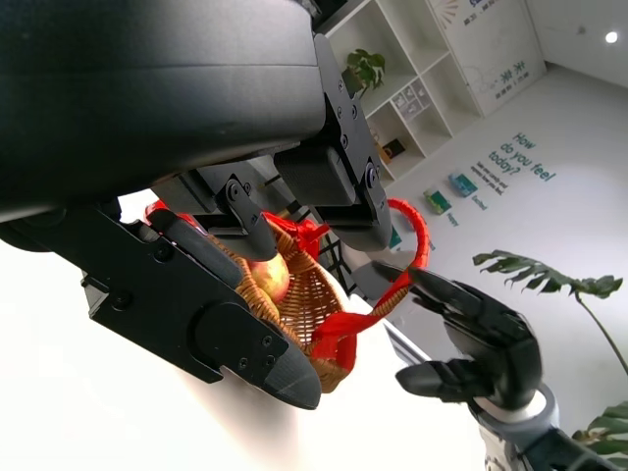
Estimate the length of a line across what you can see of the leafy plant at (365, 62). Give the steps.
Real size ≈ 38.5 cm
Edges: (359, 49), (376, 87)
Size in pixels = √((376 - 359)² + (87 - 49)²) = 42 px
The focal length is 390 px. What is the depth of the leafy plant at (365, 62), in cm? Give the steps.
Distance from the camera = focal length × real size / size in pixels = 390 × 38.5 / 42 = 357.5 cm
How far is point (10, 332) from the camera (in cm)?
21.7
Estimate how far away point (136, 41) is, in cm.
6.0
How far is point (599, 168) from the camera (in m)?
2.842
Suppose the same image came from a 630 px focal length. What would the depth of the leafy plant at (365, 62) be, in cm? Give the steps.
Distance from the camera = focal length × real size / size in pixels = 630 × 38.5 / 42 = 577.5 cm
